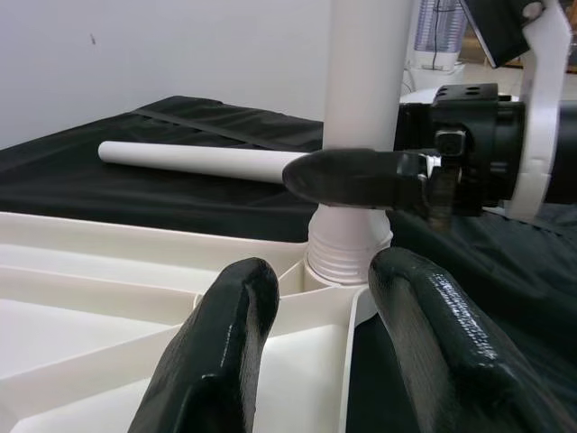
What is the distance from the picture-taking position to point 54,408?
0.505ft

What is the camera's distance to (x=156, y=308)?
0.194m

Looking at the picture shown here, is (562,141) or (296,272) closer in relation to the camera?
(562,141)

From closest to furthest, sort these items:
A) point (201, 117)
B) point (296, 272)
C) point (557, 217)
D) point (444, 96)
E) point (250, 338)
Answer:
point (250, 338)
point (444, 96)
point (296, 272)
point (557, 217)
point (201, 117)

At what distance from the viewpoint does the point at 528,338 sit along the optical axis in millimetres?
201

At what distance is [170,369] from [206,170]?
284mm

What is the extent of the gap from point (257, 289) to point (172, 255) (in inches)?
6.66

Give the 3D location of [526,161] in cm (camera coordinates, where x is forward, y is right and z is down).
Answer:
(14.1, 9.2, -2.3)

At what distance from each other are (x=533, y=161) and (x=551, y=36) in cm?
4.5

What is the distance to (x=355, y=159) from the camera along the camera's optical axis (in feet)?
0.503

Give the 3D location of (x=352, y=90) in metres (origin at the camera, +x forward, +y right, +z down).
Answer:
(0.158, 0.026, -0.056)

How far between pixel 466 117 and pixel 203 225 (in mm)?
192

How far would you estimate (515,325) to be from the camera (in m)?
0.208

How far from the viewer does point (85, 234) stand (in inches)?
9.78

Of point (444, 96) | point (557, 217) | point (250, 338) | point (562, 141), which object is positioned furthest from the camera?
point (557, 217)

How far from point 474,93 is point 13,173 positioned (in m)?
0.400

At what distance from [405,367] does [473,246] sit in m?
0.211

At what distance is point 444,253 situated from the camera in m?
0.255

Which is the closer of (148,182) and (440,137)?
(440,137)

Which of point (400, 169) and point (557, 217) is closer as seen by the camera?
point (400, 169)

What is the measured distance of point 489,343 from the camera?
0.060 metres

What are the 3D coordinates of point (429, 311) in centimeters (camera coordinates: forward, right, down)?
(6.7, 2.6, 1.7)

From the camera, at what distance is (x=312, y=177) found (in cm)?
16.7
